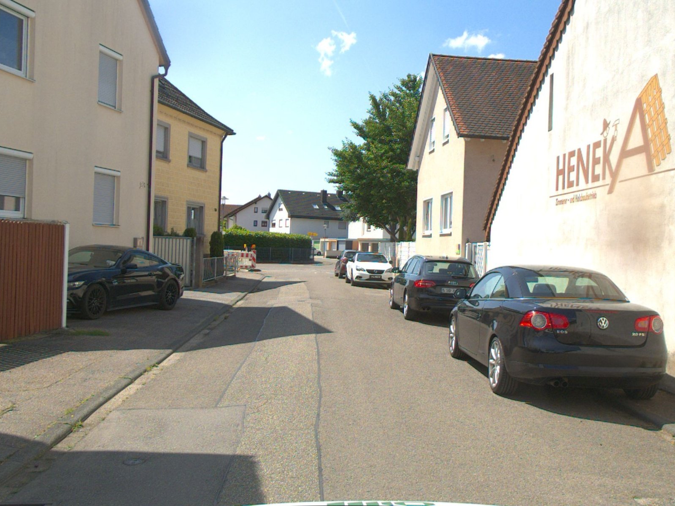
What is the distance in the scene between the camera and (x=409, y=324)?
14.3 metres

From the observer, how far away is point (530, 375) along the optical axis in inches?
276

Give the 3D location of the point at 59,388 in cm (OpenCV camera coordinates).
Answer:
(-292, 135, 719)

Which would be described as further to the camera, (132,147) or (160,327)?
(132,147)

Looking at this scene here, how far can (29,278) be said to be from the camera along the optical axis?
10292mm

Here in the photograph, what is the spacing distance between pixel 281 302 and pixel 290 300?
569mm

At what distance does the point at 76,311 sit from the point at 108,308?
0.87m

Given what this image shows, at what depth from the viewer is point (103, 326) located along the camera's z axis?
1223cm

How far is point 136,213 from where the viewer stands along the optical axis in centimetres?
1879

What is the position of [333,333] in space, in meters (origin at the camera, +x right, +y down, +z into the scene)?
(-0.07, 1.38, 12.29)

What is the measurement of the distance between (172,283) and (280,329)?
395 centimetres

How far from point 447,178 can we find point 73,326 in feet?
50.7

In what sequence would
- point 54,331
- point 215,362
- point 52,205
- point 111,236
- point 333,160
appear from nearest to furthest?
point 215,362 → point 54,331 → point 52,205 → point 111,236 → point 333,160

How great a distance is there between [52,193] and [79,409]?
33.5 feet

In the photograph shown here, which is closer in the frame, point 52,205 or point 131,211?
point 52,205

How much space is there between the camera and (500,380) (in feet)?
25.2

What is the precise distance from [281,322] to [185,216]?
1664 cm

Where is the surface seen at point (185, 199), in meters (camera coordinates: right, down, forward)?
(-6.55, -2.20, 29.44)

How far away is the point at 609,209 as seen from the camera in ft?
32.3

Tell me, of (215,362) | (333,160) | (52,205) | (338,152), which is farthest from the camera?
(333,160)

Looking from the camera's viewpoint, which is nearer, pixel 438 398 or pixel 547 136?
pixel 438 398

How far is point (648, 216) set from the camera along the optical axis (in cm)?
862

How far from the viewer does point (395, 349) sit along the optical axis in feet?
34.4
